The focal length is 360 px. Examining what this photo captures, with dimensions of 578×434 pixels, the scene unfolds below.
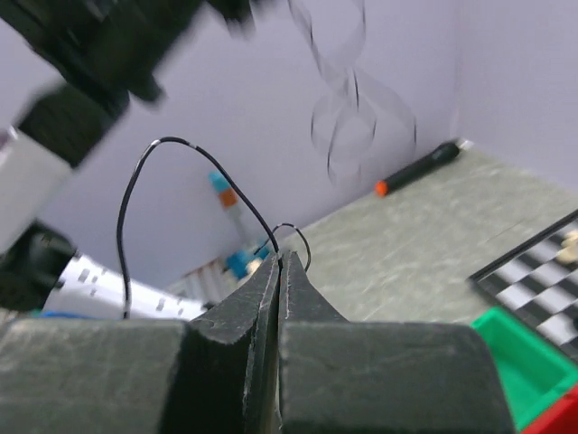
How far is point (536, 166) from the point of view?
0.77 metres

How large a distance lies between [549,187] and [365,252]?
411 millimetres

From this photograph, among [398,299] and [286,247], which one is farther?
[286,247]

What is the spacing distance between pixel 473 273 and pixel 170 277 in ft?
2.09

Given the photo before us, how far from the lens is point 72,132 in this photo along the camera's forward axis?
0.946 feet

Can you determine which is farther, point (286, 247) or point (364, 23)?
point (286, 247)

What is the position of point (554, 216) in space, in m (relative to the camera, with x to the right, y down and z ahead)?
(0.499, 0.002, 0.676)

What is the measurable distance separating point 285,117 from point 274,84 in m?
0.07

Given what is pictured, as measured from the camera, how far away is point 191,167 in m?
0.71

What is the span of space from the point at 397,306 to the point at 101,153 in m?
0.59

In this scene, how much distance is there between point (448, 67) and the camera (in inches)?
33.42

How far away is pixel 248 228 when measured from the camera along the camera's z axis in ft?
2.71

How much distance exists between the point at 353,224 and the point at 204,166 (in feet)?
1.16

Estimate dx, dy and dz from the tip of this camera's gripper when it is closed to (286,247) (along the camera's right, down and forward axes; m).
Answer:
(-0.015, 0.055, 0.675)

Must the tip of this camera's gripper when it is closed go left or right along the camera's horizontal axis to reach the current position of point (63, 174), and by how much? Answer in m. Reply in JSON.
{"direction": "left", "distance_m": 0.202}

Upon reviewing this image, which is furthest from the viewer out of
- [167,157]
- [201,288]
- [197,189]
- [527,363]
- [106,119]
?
[201,288]

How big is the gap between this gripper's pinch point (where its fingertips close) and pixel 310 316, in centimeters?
6.9

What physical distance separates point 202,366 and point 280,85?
713 mm

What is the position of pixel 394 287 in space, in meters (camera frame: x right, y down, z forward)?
(0.182, 0.134, 0.656)

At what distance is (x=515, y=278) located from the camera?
579 mm

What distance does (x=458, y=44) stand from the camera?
825 mm

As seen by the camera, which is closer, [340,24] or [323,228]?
[340,24]

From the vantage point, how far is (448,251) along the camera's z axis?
683mm

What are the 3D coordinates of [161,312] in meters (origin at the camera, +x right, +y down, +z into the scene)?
(-0.186, 0.134, 0.489)

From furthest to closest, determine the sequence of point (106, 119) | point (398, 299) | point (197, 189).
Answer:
1. point (197, 189)
2. point (398, 299)
3. point (106, 119)

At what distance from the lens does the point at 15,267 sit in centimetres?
39.9

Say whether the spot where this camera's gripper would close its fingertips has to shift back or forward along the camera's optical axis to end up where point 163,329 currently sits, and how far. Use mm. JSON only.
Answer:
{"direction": "back", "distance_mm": 116}
